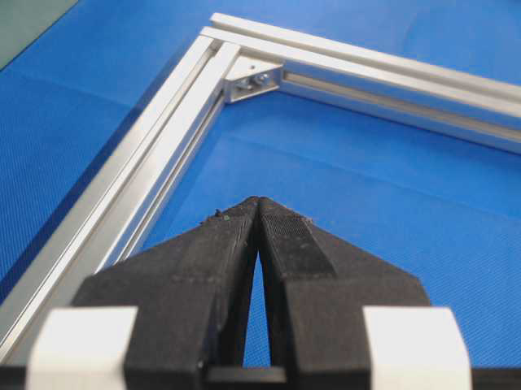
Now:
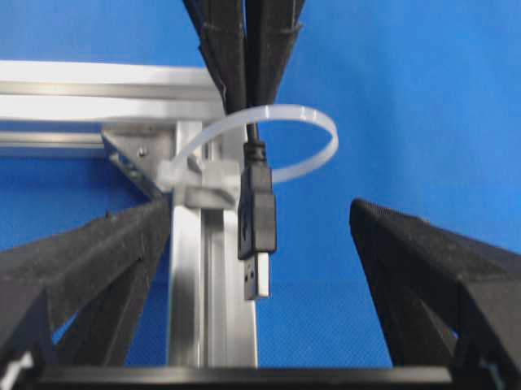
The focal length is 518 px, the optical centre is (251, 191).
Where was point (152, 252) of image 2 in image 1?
on the gripper
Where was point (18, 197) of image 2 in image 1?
[476, 163]
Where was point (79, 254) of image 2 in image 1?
on the gripper
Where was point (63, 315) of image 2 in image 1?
on the gripper
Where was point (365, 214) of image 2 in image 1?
on the gripper
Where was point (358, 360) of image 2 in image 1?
out of view
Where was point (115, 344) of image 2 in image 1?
on the gripper
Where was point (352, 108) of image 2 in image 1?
out of view
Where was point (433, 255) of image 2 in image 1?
on the gripper
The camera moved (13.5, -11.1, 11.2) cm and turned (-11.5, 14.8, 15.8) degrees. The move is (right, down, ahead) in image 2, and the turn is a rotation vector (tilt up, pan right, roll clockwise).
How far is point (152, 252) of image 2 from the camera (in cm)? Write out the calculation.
Same point in image 1: it moves with the camera, so can't triangulate
Depth ≈ 14.2 cm
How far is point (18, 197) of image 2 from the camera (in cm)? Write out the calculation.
Same point in image 1: (476, 163)
Lens distortion: small
Corrected for the turn = (476, 163) rotated by (11.5, -14.8, -15.8) degrees = (308, 21)
Parallax in x = 308 - 18 = 290 px
Pixels from centre = 308 - 251 = 57 px
Depth = (focal length * move right - pixels from centre * move ahead) / parallax = (518 * 13.5 - 57 * 11.2) / 290 = (6993 - 638.4) / 290 = 6354.6 / 290 = 21.9 cm
